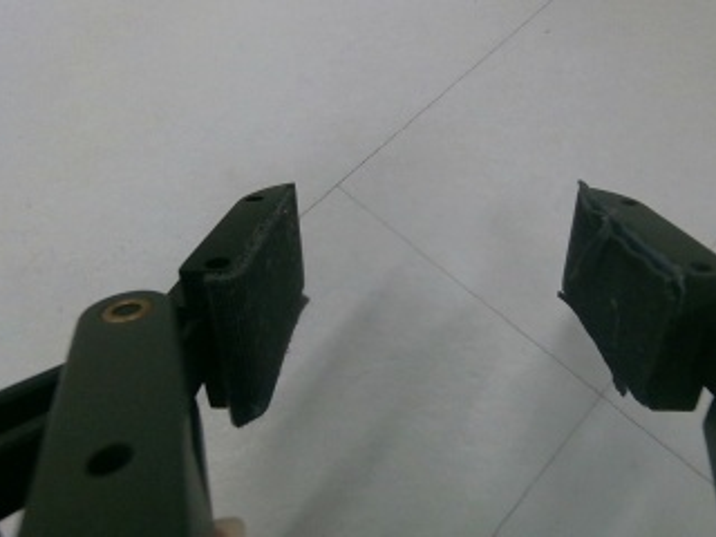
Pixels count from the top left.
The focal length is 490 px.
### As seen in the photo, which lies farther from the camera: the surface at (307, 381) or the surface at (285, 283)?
the surface at (307, 381)

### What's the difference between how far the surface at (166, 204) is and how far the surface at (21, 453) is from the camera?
0.088m

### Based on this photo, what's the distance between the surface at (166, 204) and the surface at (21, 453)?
0.099m

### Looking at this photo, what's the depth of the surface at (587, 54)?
0.158m

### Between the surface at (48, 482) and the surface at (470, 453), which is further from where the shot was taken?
the surface at (470, 453)

